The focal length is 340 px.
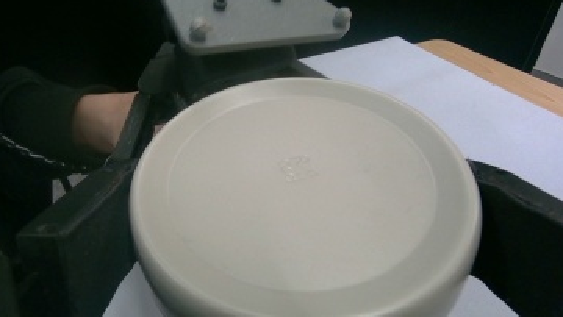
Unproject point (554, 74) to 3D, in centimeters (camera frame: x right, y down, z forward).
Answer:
(136.9, -42.5, 176.8)

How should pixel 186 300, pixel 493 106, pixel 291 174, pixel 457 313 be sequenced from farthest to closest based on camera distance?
pixel 493 106, pixel 457 313, pixel 291 174, pixel 186 300

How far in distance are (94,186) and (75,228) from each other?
0.014 meters

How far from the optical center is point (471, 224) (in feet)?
0.232

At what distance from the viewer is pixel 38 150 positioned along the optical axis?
0.236m

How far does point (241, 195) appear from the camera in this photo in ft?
0.249

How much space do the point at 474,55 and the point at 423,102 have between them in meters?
0.202

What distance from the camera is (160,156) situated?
82 mm

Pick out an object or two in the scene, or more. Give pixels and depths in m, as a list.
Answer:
- cream-coloured round lid (305, 202): 0.075 m

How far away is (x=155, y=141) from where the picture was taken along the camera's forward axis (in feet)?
0.277

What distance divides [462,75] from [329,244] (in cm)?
48.6

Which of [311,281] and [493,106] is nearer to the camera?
[311,281]

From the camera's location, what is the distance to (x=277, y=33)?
114 mm

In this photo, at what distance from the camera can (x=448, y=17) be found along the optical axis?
1.280 m

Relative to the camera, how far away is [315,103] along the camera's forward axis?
9.6 centimetres

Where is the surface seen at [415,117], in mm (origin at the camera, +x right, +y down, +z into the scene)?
(36, -11, 93)

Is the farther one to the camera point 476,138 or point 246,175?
point 476,138

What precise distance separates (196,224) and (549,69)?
7.361 ft
